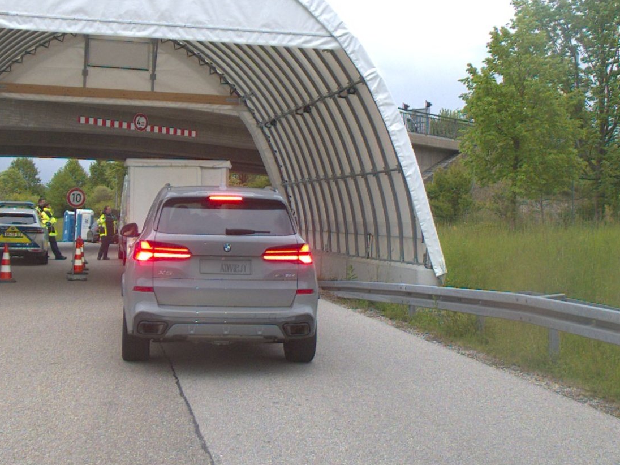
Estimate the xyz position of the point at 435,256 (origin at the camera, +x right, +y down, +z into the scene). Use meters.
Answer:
(2.32, 0.43, 17.22)

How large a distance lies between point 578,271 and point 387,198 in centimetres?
620

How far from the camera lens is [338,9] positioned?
16.8 metres

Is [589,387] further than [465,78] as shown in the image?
No

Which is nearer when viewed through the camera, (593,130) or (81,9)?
(81,9)

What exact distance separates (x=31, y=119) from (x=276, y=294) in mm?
29260

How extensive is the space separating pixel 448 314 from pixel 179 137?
1154 inches

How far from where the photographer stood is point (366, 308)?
15.4 m

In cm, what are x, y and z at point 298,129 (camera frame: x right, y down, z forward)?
(-28, -253, 2355)

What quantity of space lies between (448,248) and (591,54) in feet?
58.3

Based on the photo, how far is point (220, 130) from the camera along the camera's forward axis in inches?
1640

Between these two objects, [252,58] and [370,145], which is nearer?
[370,145]

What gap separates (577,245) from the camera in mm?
15980

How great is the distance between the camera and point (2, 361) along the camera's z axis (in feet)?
29.6

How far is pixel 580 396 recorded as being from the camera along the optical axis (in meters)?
8.25

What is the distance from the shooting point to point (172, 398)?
803 cm

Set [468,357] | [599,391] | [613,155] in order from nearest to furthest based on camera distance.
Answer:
[599,391] → [468,357] → [613,155]

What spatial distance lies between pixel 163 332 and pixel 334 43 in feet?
29.6

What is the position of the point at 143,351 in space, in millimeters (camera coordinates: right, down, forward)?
(-1648, 1114, 8988)

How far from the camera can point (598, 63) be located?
33.5 metres

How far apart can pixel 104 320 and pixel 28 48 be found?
13.6 metres

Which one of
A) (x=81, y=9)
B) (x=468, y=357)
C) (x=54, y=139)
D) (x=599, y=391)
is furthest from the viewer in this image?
(x=54, y=139)

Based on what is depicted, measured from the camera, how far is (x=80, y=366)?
876 cm
